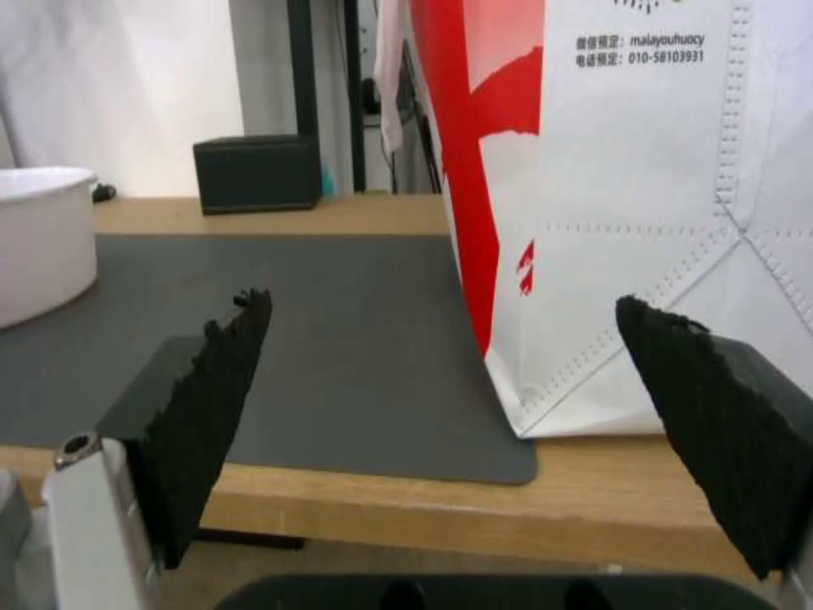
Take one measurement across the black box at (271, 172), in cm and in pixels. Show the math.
Real size ~ 22.1 cm
Opposite edges: (197, 177), (320, 169)
Size in pixels = sqrt((320 - 197)**2 + (177 - 169)**2) = 123 px
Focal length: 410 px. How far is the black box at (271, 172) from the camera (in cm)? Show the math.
Depth = focal length * real size / size in pixels = 410 * 22.1 / 123 = 73.7 cm
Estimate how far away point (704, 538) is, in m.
0.239
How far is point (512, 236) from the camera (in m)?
0.249
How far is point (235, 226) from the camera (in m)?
0.709
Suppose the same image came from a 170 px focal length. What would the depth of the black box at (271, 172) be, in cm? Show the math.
Depth = focal length * real size / size in pixels = 170 * 22.1 / 123 = 30.5 cm
